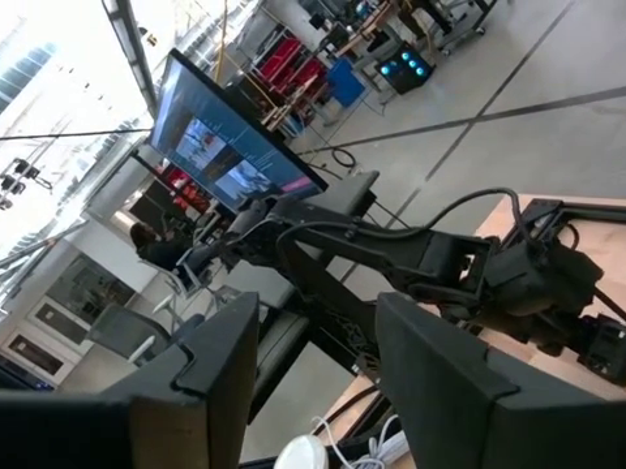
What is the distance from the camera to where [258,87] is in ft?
16.62

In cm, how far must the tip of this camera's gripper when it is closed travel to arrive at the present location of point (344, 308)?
52.9

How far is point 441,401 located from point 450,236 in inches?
16.20

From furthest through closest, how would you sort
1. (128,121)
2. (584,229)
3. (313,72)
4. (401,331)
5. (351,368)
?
1. (313,72)
2. (128,121)
3. (351,368)
4. (584,229)
5. (401,331)

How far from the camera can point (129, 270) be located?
4576mm

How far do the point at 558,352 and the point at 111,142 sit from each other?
4700mm

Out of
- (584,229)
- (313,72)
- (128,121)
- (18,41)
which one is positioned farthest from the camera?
(313,72)

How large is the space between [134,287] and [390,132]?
3284 millimetres

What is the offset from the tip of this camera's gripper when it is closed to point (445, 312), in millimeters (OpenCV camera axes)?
(142, 65, 367)

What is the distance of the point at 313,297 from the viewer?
24.48 inches

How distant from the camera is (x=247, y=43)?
4907mm

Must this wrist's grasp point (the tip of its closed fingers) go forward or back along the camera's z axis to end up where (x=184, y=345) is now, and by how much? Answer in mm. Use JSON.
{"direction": "back", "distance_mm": 37}

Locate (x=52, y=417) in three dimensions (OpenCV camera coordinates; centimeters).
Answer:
(-2.2, 1.5, 3.4)

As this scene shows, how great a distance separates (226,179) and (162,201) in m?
3.52

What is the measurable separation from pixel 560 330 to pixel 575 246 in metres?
0.28

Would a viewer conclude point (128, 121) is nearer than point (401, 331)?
No

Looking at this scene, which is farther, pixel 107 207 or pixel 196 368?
pixel 107 207

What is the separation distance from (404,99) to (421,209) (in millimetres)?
2495

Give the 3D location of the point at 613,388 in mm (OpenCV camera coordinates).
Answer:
(345, 179, 516)

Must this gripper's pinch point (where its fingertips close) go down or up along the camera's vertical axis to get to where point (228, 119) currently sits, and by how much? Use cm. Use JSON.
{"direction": "up", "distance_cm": 27.2}

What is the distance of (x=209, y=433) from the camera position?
0.06 m

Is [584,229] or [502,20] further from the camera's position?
[502,20]

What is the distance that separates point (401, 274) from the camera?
0.46m

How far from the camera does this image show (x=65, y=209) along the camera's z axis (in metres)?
4.21

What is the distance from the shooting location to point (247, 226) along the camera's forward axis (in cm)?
55.4

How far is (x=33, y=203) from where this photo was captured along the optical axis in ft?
13.01

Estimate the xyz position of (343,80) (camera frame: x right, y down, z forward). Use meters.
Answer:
(0.375, -1.943, 5.416)
